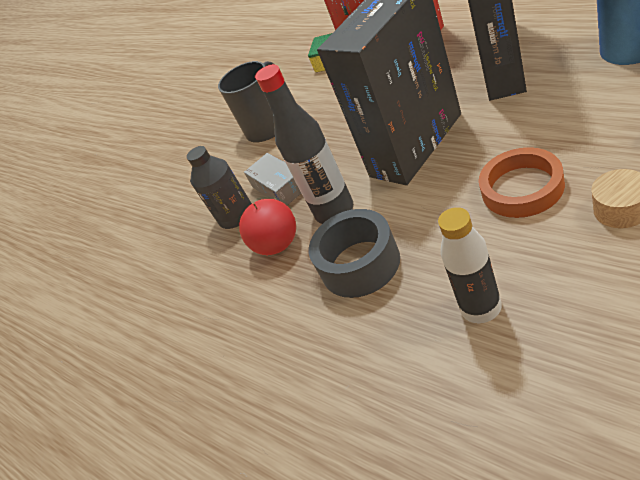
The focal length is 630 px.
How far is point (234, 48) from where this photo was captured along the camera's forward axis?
1.358 meters

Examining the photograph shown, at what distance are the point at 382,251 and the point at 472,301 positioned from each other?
129 mm

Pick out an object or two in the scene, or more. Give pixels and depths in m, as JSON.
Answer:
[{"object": "mug", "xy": [248, 101], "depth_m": 1.012}, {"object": "bottle", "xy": [468, 267], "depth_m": 0.611}]

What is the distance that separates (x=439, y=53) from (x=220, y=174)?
342mm

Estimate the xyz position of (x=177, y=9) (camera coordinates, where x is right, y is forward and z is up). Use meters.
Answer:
(-0.373, 1.641, 0.603)

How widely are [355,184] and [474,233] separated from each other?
32.6 cm

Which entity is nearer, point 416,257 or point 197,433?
point 197,433

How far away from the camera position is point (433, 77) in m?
0.847

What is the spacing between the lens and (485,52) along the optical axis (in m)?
0.866

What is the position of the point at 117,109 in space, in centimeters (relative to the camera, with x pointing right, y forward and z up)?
(-44.0, 136.2, 28.3)

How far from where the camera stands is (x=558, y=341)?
0.629 m

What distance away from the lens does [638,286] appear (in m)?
0.638

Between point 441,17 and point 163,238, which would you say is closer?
point 163,238

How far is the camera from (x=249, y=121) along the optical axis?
1041mm

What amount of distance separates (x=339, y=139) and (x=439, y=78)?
7.86 inches

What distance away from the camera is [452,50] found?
104.9cm

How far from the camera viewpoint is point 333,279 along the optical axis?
29.40 inches

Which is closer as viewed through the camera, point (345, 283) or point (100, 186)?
point (345, 283)
